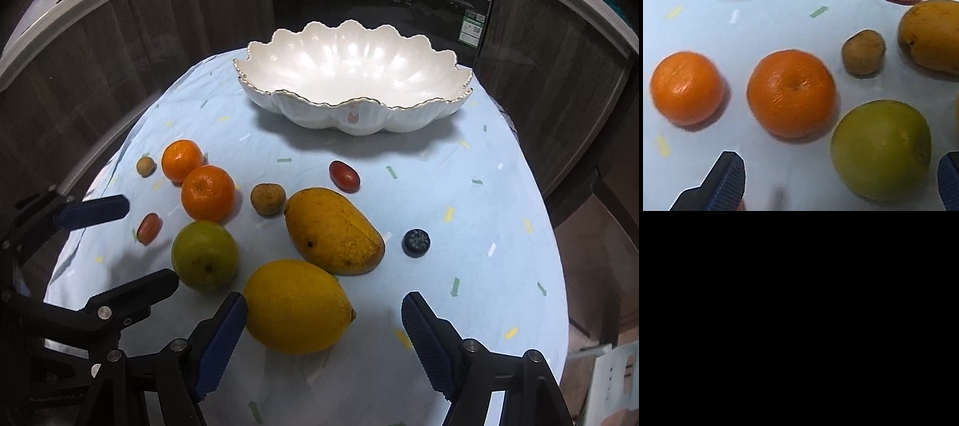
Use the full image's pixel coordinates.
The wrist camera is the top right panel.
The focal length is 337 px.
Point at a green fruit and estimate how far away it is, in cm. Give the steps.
Position in the image: (880, 148)
Endpoints: (829, 150), (931, 150)
Size in the image = 931 − 829 = 102 px
Real size ≈ 4.6 cm
Depth = focal length × real size / size in the image = 337 × 4.6 / 102 = 15.2 cm
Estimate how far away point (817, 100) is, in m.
0.170
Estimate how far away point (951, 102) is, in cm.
19.2
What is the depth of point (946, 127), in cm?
18.4
